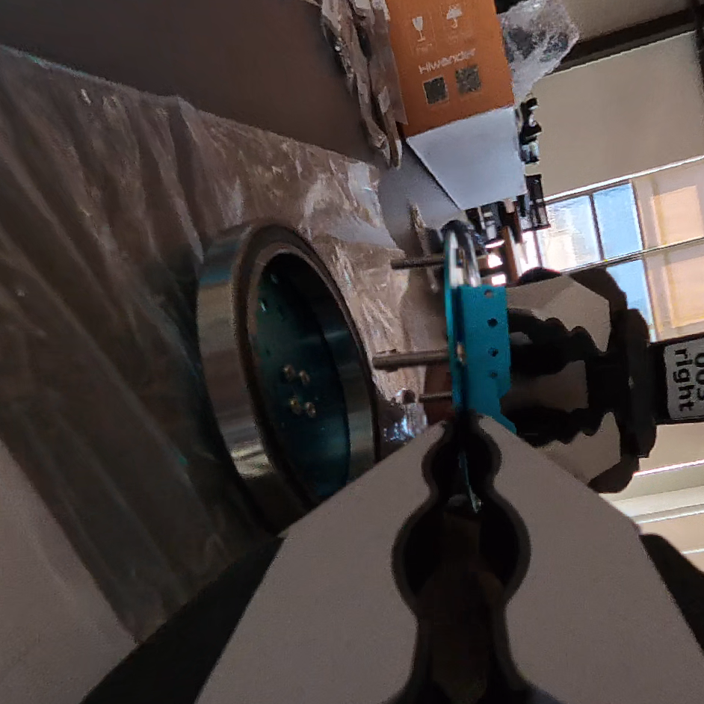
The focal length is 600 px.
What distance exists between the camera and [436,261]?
361 mm

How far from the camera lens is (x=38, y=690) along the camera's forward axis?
9.2 cm

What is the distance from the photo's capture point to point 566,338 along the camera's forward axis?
0.789ft

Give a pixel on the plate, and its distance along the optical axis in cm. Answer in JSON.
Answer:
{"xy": [455, 321], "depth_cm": 15.6}

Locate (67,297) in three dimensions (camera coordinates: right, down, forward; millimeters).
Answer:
(-49, -7, 126)

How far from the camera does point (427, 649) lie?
69mm

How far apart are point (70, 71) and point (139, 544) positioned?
0.317 feet

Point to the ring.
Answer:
(287, 376)

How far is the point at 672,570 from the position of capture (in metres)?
0.076

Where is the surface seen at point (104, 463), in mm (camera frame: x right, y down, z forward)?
(-43, 23, 120)

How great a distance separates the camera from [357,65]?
15.63 inches

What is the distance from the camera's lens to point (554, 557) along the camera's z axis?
3.25 inches

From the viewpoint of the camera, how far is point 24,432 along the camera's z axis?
107mm
